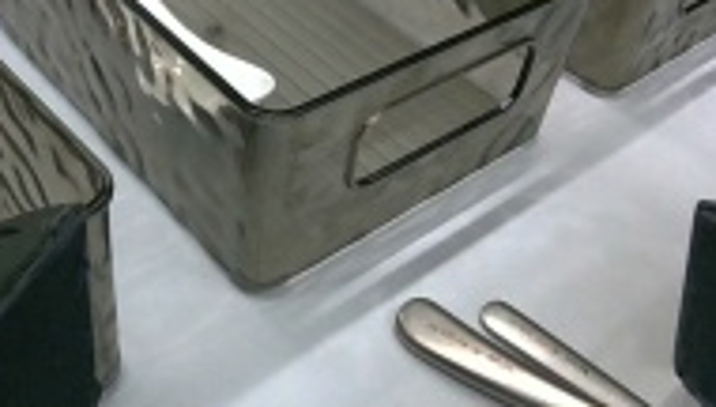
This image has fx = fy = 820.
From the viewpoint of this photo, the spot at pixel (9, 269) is 77 millimetres away.
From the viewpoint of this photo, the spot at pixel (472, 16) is 344 millimetres away.
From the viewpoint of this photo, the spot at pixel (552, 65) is 305 millimetres away.
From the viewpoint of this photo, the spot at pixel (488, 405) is 249 millimetres away.
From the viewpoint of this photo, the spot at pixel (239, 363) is 247 millimetres away.
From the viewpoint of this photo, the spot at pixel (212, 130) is 231 millimetres away.
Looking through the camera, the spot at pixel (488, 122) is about 294 millimetres away.
